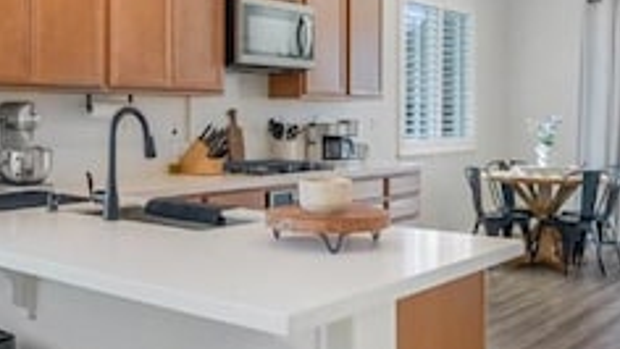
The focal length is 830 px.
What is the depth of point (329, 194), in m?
2.131
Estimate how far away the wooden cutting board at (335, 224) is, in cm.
208.7
